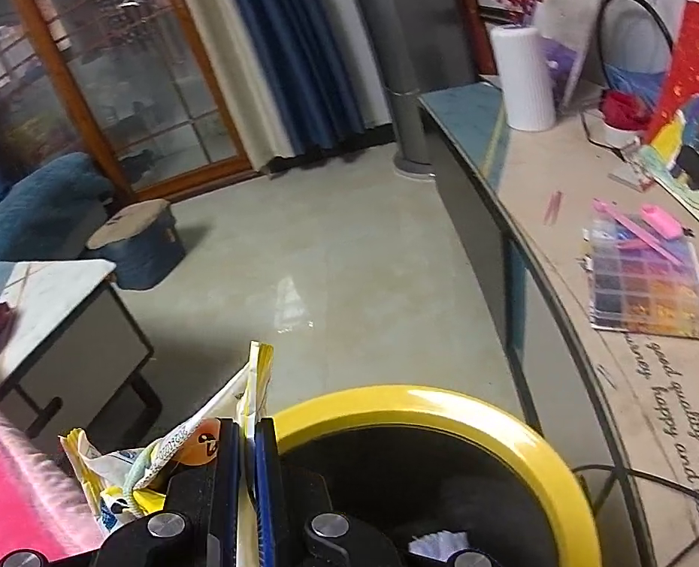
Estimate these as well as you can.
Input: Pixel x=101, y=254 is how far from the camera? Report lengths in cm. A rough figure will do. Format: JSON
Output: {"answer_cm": 147}
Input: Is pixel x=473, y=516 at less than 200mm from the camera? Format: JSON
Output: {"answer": false}
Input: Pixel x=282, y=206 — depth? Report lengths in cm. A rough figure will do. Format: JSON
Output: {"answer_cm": 183}
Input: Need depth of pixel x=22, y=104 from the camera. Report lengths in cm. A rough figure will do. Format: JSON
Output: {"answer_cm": 198}
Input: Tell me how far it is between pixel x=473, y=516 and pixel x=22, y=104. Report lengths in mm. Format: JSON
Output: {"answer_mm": 2802}
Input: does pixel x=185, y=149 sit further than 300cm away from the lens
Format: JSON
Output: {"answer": false}
